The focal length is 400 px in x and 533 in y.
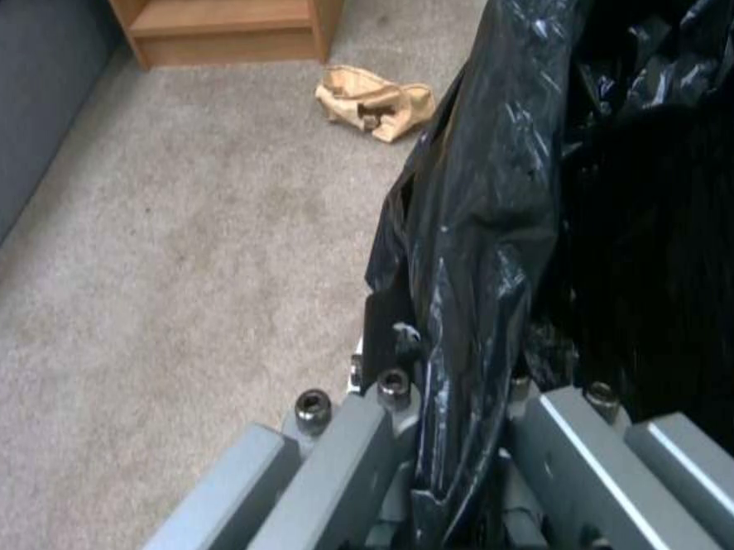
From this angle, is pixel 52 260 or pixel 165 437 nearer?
pixel 165 437

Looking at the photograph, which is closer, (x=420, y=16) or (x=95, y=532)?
(x=95, y=532)

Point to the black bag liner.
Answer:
(482, 220)

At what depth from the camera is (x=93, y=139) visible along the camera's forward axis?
28.43 inches

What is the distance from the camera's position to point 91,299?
0.553 meters

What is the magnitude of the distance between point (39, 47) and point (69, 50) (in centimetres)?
6.2

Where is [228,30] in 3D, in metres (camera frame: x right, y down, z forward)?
(-0.255, -0.340, 0.740)

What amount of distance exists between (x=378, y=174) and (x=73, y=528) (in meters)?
0.480

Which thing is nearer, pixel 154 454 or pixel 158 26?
pixel 154 454

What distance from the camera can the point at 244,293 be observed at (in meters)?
0.527

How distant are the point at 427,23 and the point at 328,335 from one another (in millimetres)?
531

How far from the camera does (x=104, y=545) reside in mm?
404

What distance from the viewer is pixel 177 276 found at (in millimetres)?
554

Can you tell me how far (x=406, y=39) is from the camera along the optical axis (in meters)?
0.753

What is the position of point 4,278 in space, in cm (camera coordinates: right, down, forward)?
(-53.5, 0.4, 59.2)

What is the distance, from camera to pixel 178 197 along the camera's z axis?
2.052ft

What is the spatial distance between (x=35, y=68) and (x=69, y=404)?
45.5cm

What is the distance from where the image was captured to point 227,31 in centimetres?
74.4
